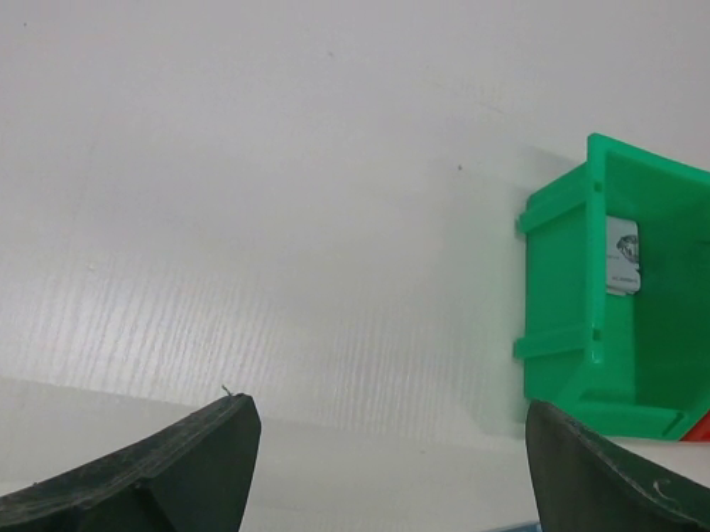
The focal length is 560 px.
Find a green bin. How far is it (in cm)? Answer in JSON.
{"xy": [642, 362], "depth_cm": 41.4}
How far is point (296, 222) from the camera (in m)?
0.332
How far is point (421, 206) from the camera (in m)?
0.367
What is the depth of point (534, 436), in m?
0.137
